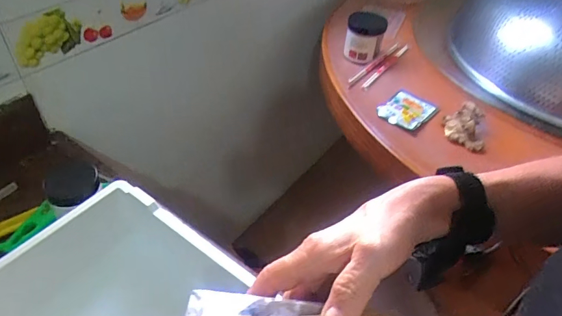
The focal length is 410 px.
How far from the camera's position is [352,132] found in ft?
3.795

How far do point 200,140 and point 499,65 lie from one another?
851mm

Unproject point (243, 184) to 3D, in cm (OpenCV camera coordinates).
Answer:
(-14.2, 10.1, 153.2)

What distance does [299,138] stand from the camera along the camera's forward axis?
1709mm

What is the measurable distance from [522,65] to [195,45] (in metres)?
0.696

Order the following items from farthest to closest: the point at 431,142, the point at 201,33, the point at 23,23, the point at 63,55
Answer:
the point at 201,33
the point at 431,142
the point at 63,55
the point at 23,23

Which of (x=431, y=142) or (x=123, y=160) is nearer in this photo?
(x=431, y=142)

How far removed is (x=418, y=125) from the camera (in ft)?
2.582

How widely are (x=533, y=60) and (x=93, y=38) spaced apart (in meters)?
0.810

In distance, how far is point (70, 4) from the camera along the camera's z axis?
616 mm

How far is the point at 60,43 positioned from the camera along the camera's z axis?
0.598 meters

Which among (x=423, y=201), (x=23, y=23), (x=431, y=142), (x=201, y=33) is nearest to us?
(x=423, y=201)

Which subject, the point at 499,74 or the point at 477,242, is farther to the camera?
the point at 499,74

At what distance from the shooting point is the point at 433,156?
0.751 m

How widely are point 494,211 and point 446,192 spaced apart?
44 mm

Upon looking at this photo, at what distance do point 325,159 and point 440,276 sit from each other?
1.454m

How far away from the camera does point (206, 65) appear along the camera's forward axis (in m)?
1.065

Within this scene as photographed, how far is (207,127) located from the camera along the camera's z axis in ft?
4.282

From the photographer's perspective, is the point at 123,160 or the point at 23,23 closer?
the point at 23,23

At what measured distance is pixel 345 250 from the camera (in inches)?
11.00

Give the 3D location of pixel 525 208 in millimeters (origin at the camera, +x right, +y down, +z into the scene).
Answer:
(189, 39, 317)

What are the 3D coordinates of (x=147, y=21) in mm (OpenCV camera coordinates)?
(-237, -243, 720)

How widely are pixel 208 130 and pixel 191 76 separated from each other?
11.71 inches
